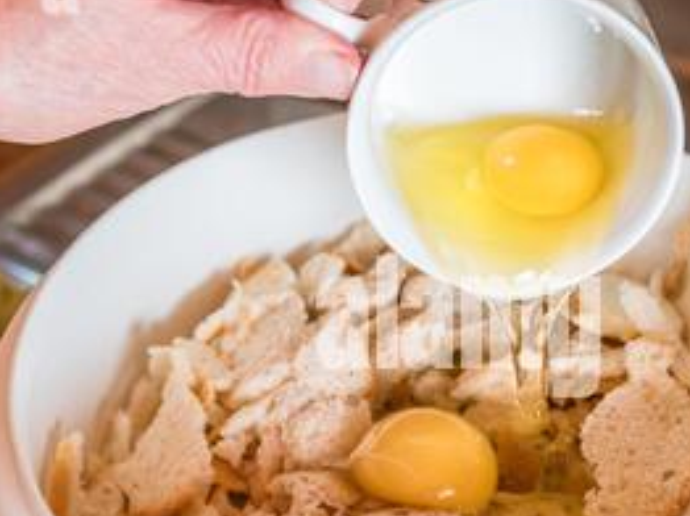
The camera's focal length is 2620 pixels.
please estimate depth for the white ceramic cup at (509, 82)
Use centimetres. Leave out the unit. 73.6
